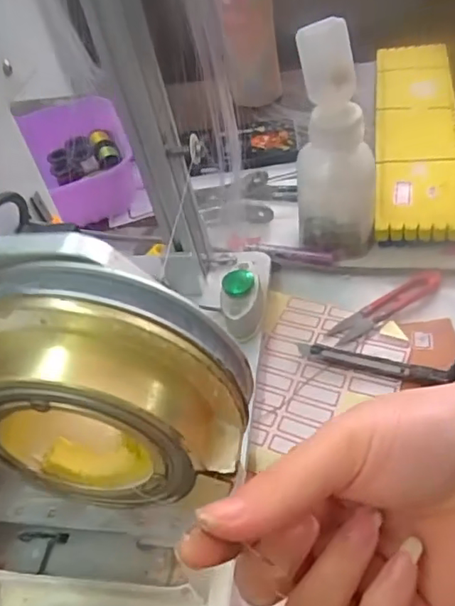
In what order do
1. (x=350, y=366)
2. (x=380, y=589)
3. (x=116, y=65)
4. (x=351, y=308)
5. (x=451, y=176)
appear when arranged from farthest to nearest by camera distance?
(x=451, y=176) → (x=351, y=308) → (x=350, y=366) → (x=116, y=65) → (x=380, y=589)

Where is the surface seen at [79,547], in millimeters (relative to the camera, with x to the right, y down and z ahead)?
(-81, 135, 316)

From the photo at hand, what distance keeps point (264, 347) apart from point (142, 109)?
18.8 centimetres

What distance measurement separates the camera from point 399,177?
49.2 cm

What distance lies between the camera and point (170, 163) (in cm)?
36.4

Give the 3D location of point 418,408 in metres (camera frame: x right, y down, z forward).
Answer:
(0.071, 0.039, 0.207)

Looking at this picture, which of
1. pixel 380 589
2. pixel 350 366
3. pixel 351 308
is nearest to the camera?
pixel 380 589

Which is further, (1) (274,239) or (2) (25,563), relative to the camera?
(1) (274,239)

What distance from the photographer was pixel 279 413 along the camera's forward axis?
0.376 m

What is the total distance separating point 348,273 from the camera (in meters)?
0.452

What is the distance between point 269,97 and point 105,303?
54.8 centimetres

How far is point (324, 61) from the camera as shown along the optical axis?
0.361 meters

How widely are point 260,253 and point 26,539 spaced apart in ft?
0.863

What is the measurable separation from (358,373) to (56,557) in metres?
0.218

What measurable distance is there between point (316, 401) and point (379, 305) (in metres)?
0.096

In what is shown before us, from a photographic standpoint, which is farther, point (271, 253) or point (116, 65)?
point (271, 253)

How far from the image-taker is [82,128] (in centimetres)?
62.9

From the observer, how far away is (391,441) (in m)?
0.191

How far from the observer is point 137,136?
0.346 meters

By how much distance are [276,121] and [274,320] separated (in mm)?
291

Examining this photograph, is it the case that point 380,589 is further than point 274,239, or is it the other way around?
point 274,239

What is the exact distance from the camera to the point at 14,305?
188 millimetres

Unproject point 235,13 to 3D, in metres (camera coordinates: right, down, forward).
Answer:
(0.009, -0.317, 0.588)
